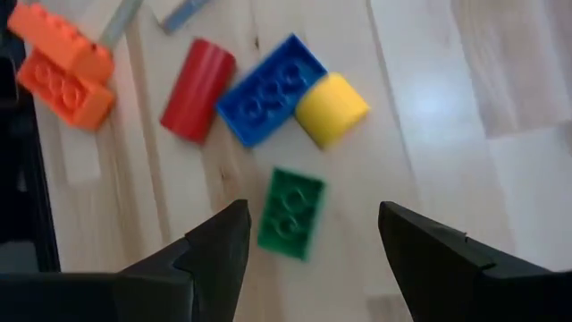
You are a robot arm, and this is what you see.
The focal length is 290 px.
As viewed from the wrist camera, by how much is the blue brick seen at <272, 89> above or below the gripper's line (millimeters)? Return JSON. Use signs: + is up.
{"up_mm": 36}
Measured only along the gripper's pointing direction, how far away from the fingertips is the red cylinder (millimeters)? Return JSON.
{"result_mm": 84}
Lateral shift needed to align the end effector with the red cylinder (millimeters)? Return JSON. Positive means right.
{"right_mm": -66}
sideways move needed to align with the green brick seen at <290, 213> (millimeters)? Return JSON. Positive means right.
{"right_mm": -10}
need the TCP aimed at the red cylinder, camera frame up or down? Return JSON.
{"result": "up"}
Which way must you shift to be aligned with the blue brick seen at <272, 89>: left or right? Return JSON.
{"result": "left"}
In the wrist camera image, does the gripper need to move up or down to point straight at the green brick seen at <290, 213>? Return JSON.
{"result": "down"}
